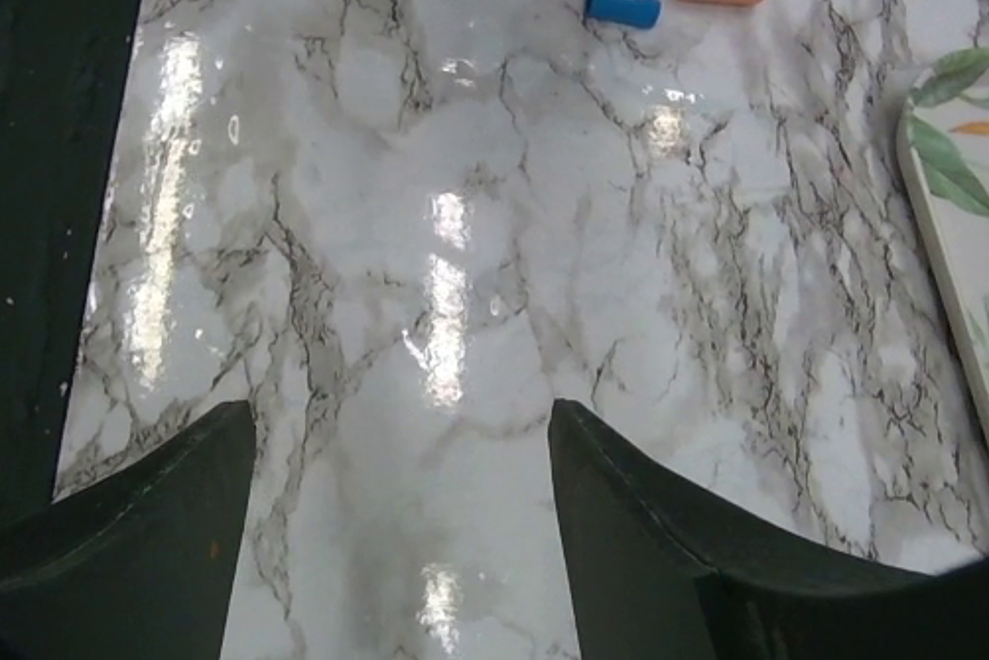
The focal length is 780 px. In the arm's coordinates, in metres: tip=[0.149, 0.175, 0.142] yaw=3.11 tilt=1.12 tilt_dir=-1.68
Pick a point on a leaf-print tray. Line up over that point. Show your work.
Leaf-print tray: at (980, 109)
Spot straight below the gripper: (352, 464)
Error right in the image ≈ 0.281 m
Error up in the image ≈ 0.157 m
Image right, in the arm's axes = (cos(yaw), sin(yaw)) = (cos(3.11), sin(3.11)) = (-1.000, 0.032)
Image up, in the arm's axes = (-sin(yaw), cos(yaw)) = (-0.032, -1.000)
Move = error right * image right + error up * image up = 0.281 * (-1.000, 0.032) + 0.157 * (-0.032, -1.000) = (-0.286, -0.148) m
Goal = tip + move = (0.149, 0.175) + (-0.286, -0.148) = (-0.137, 0.027) m
Length of the move = sqrt((-0.286)^2 + (-0.148)^2) = 0.322 m
Already lined up (within 0.02 m)? 0.322 >= 0.02, so no
